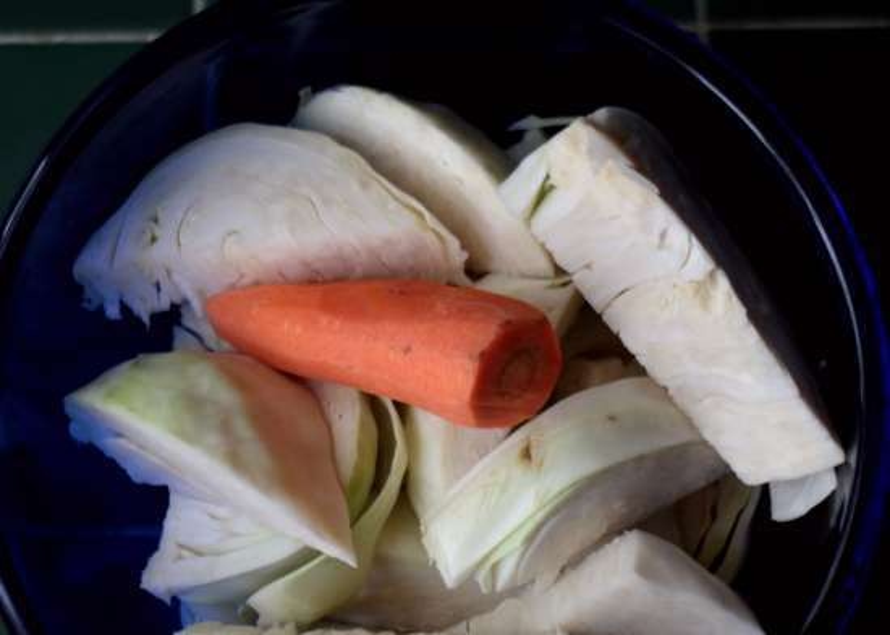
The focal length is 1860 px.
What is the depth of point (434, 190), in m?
0.486
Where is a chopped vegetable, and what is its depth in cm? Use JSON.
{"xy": [259, 224], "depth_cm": 48.0}
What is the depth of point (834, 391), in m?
0.490
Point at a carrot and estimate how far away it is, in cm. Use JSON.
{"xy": [402, 342], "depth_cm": 46.8}
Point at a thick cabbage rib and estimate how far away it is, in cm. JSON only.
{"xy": [667, 300], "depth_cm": 45.8}
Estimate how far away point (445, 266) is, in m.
0.481
